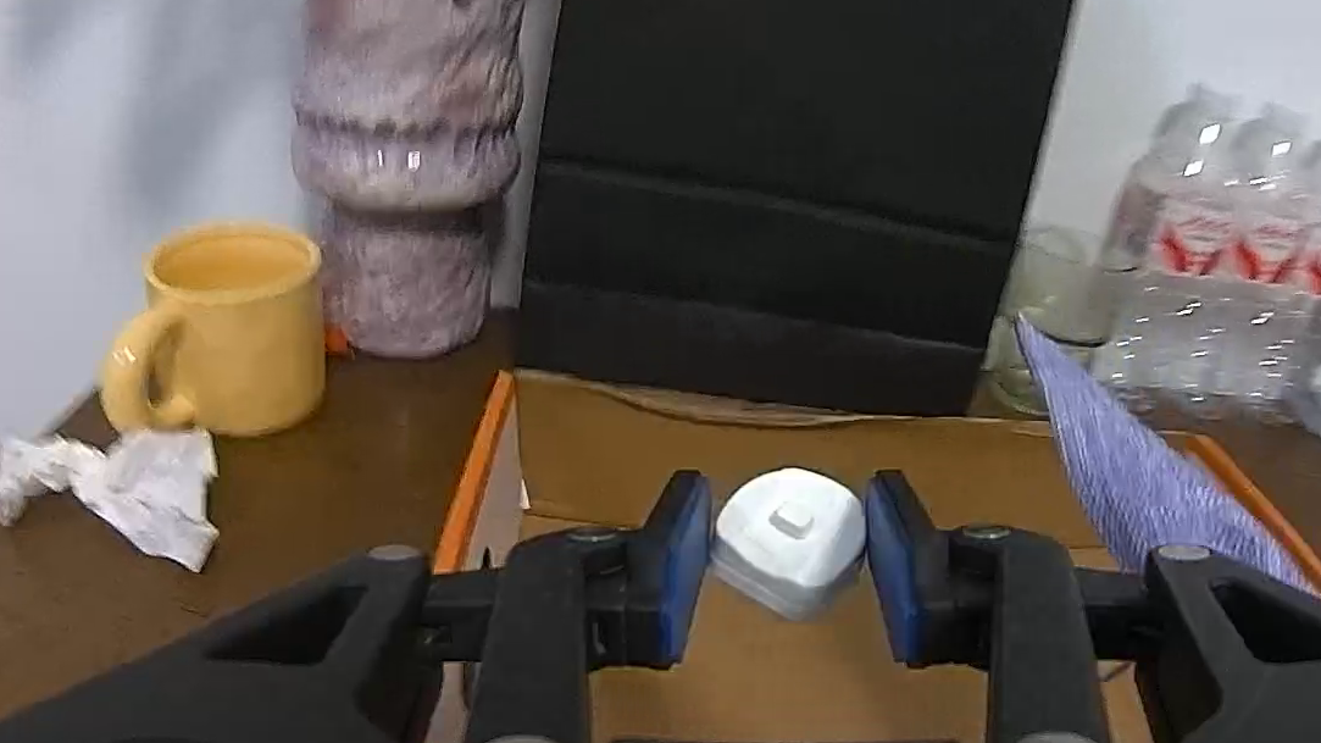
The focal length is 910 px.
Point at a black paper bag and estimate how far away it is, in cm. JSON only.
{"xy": [809, 100], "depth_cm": 45.6}
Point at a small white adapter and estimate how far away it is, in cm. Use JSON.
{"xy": [793, 542], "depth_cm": 13.1}
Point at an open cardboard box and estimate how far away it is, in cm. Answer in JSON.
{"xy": [601, 430], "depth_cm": 38.0}
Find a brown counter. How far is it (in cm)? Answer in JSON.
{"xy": [309, 527], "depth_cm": 34.8}
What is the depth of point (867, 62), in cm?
45.0
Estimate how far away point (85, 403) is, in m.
0.374
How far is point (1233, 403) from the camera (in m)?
0.630
